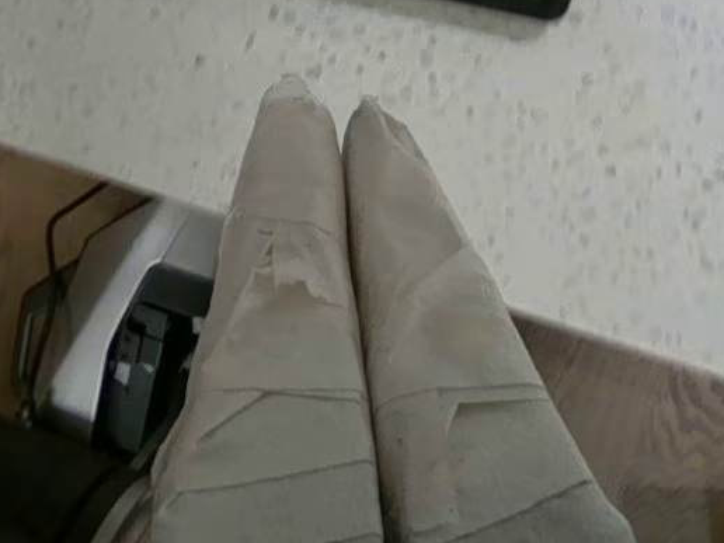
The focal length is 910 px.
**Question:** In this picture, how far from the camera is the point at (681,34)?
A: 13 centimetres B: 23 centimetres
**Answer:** B

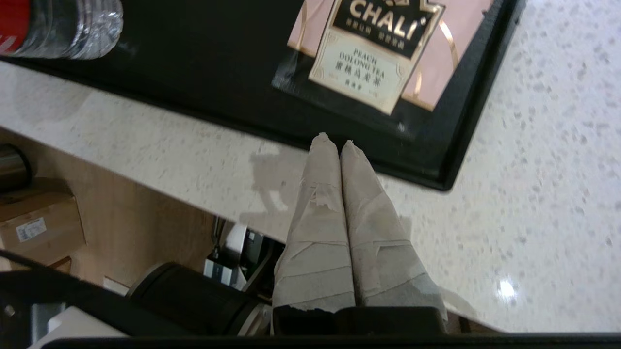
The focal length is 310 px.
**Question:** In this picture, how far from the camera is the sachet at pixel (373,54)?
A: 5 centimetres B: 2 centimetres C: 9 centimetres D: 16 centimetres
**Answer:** D

